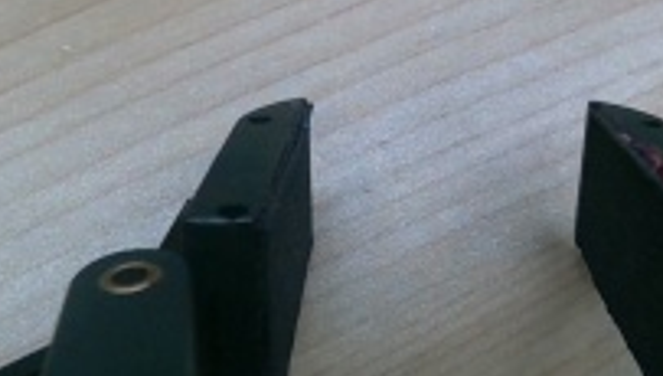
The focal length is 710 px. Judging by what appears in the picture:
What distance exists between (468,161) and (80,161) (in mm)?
63

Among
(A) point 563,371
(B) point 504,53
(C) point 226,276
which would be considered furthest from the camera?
(B) point 504,53

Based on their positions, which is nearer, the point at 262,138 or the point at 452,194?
the point at 262,138

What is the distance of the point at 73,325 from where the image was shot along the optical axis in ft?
0.207

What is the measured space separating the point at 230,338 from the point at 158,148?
5.1cm

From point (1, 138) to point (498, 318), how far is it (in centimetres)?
8.4

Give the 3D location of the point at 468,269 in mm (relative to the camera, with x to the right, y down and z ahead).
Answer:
(21, 12, 108)

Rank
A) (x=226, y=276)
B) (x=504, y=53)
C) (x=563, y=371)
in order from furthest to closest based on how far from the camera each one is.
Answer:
(x=504, y=53)
(x=563, y=371)
(x=226, y=276)

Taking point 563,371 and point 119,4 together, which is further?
point 119,4

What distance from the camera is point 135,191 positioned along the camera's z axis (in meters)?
0.114

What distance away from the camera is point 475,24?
0.126 metres

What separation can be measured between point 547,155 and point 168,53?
6.7cm

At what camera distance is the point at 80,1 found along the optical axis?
5.04 inches

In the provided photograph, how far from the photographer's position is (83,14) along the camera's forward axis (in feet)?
0.416

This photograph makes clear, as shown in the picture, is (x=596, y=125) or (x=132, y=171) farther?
(x=132, y=171)

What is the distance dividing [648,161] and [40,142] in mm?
92

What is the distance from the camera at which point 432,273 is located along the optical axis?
0.108 metres

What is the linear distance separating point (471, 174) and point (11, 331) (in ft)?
0.238

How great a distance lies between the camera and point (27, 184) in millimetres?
114

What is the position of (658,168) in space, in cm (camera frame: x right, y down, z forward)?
(3.5, -0.2, 7.5)

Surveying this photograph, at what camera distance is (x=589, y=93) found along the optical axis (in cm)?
12.0

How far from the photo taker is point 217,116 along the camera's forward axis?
11.9cm

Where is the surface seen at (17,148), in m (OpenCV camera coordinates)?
(-0.050, -0.007, 0.117)
